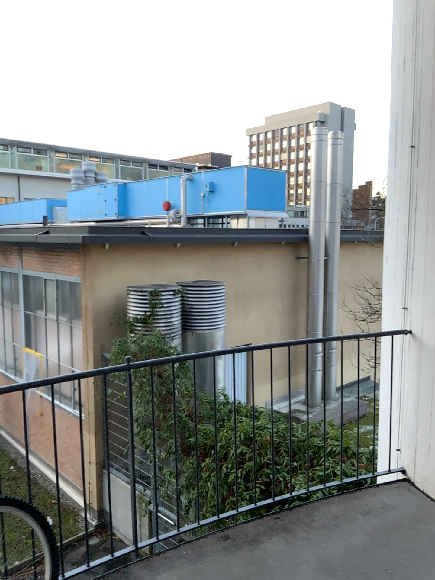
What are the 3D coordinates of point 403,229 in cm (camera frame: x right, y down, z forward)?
(128, -37, 331)

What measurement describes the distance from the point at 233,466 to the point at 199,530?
383mm

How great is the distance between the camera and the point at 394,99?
332cm

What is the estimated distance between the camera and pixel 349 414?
316 cm

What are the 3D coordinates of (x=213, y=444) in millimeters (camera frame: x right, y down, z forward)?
(-21, 913, 2758)

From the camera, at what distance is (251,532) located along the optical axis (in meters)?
2.70

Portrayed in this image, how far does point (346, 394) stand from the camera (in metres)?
3.16

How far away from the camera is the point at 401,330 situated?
10.8 ft

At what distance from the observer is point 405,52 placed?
3.20 meters

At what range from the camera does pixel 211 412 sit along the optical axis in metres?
2.72

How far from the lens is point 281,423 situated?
2951 mm

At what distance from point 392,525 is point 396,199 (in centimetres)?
208

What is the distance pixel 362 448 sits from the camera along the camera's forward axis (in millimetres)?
3195

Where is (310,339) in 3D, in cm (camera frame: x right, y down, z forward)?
(57, 34, 296)

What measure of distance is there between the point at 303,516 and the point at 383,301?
159 centimetres
